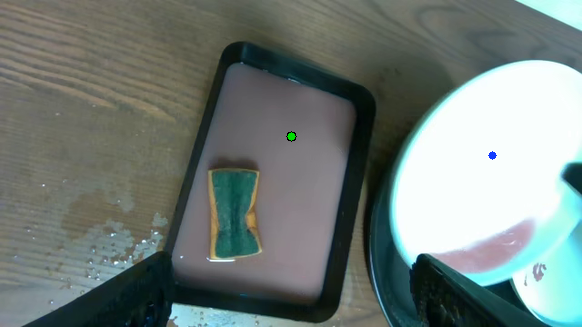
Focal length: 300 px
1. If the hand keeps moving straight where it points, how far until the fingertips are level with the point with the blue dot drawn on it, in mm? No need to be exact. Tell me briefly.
About 155 mm along the axis.
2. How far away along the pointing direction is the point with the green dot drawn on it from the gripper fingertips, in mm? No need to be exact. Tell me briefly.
Estimated 262 mm.
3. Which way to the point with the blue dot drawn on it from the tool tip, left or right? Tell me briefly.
Right, no doubt.
